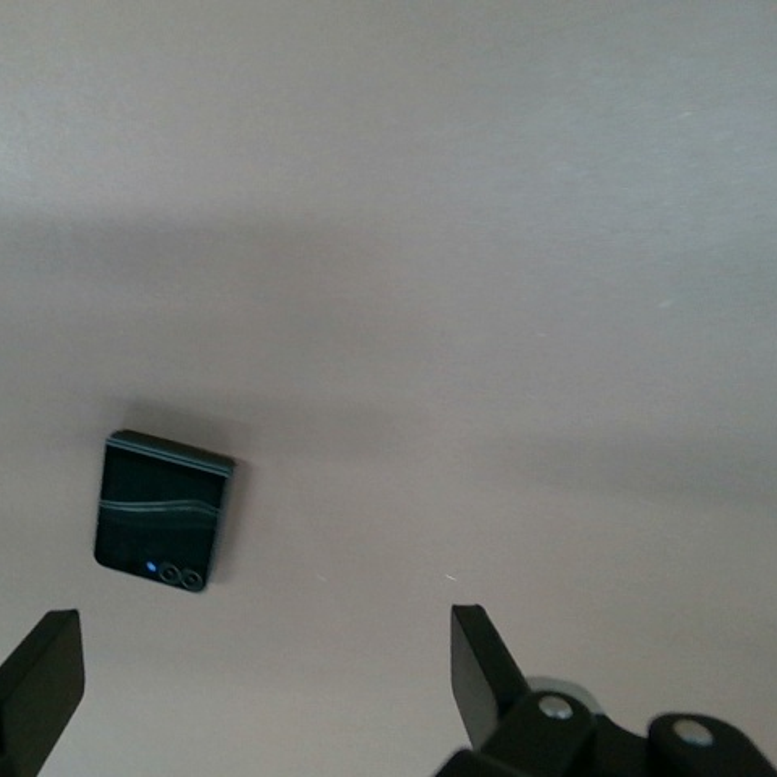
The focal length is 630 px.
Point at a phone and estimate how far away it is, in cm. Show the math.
Location: (164, 510)
Edges: (99, 496), (218, 524)
Apparent span = √((218 - 99)² + (524 - 496)²) = 122 px
Physical span ≈ 6.9 cm
Distance = focal length × physical span / apparent span = 630 × 6.9 / 122 = 35.6 cm
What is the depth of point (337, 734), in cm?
38.9
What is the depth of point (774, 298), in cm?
28.4
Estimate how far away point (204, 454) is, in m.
0.346
